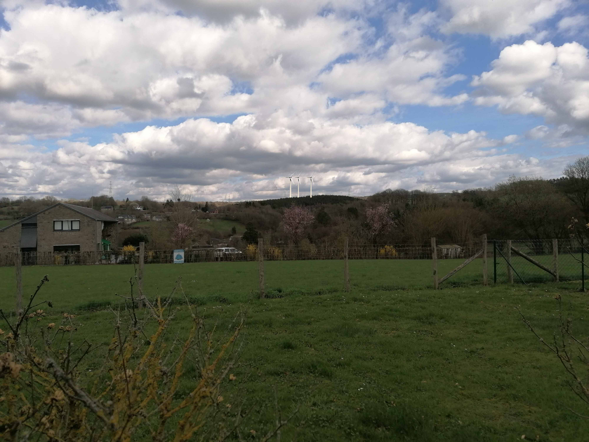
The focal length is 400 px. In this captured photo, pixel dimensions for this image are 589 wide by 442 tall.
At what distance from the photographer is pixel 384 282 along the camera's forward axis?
49.0ft

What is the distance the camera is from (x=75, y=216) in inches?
1775

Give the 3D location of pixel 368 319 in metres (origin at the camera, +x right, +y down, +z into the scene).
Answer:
(1.59, 2.11, 8.66)

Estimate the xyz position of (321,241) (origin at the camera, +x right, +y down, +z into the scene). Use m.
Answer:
(3.36, 2.58, 51.19)

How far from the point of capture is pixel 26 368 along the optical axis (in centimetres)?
190

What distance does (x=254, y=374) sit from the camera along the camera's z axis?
5.59 metres

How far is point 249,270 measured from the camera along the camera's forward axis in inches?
888

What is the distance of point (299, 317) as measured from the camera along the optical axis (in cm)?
868

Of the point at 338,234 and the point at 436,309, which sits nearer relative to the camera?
the point at 436,309

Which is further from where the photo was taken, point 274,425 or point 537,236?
point 537,236

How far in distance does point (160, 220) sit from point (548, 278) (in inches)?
2144

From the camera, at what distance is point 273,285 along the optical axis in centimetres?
1578

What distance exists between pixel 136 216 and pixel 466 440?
76.1 meters

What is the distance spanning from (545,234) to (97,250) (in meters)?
48.6

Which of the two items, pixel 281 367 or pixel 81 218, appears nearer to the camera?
pixel 281 367

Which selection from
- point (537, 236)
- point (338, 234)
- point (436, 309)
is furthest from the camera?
point (338, 234)

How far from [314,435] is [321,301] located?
6.52 m

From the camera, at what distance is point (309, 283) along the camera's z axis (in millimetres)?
16422

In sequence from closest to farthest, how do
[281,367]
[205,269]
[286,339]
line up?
[281,367]
[286,339]
[205,269]

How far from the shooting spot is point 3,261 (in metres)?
33.6

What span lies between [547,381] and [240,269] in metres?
18.9

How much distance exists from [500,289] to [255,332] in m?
8.08

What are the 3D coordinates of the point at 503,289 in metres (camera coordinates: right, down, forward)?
(6.18, 2.02, 11.95)
